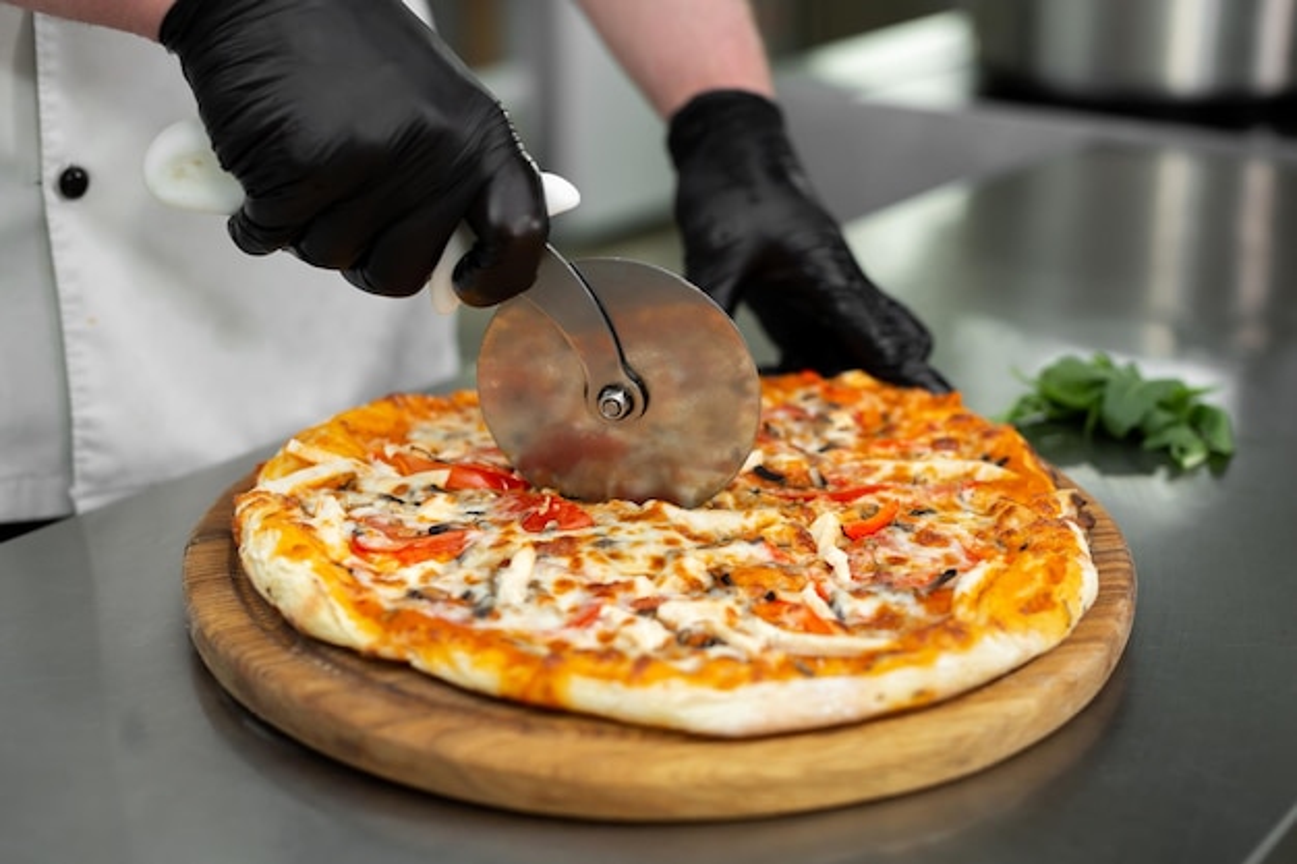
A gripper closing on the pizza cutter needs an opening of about 8.8 centimetres.
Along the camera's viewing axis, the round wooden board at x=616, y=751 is 84.5 centimetres out.
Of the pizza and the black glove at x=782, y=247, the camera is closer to the pizza.
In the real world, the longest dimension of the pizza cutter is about 25.4 centimetres.
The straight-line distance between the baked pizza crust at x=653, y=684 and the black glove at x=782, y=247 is 38.3 centimetres.
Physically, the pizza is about 30.2 centimetres in length.
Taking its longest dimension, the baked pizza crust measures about 27.2 centimetres.
